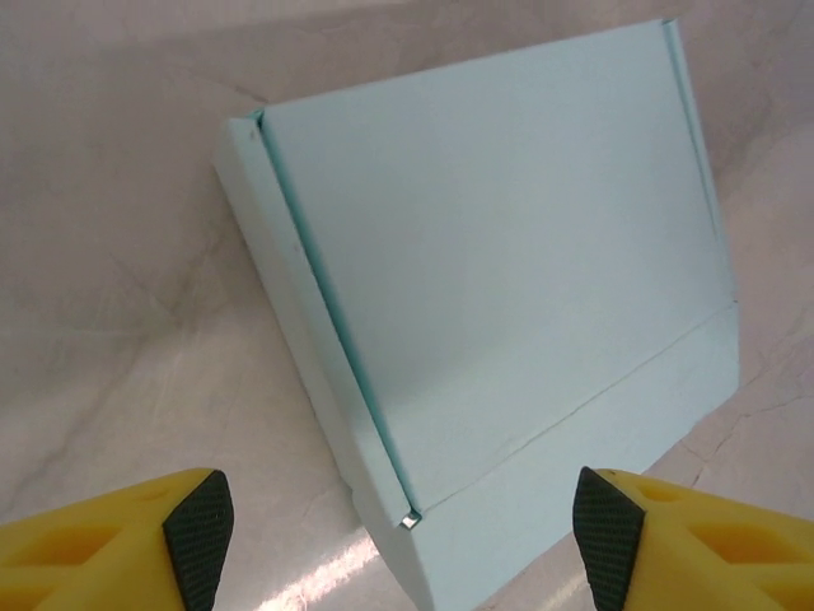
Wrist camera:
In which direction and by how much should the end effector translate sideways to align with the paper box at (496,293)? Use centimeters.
2.5 centimeters right
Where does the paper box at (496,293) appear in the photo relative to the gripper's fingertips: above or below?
above
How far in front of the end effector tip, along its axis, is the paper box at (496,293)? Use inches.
2.0 inches
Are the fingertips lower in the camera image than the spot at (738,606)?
no
